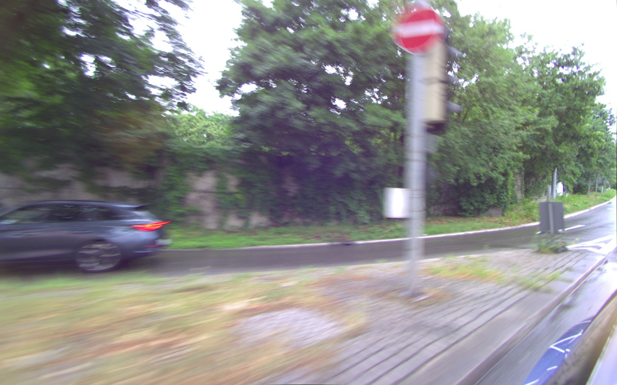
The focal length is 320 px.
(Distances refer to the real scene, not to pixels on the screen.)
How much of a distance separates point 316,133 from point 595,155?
125ft

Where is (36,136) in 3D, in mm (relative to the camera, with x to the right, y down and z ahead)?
(-11025, -2059, 13134)

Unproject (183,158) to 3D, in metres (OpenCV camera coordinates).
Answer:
(-4.39, -1.08, 11.54)

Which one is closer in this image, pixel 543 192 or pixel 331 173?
pixel 331 173

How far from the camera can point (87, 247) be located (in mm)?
6371

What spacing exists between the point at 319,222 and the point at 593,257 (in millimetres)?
8525

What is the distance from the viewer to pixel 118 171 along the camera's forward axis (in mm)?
13523

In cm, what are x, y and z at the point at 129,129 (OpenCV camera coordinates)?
(-830, -270, 1512)

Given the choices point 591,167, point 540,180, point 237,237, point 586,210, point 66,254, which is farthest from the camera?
point 591,167

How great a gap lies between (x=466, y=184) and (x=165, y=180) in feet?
52.2

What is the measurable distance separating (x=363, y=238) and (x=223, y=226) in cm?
509

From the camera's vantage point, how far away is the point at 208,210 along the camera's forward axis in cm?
1173

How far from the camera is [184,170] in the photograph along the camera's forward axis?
1168 centimetres

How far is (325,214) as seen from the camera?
42.9 ft

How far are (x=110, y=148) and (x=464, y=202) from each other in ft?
56.7

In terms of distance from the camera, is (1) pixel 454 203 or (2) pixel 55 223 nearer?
(2) pixel 55 223

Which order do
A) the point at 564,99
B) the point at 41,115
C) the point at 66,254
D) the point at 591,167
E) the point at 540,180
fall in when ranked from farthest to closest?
the point at 591,167 > the point at 540,180 > the point at 564,99 > the point at 41,115 > the point at 66,254

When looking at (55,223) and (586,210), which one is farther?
(586,210)

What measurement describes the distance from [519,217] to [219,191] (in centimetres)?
1533

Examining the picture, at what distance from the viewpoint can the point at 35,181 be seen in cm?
1197

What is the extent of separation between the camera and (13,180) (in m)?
11.9

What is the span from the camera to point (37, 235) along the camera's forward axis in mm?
6220

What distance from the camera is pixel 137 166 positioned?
485 inches
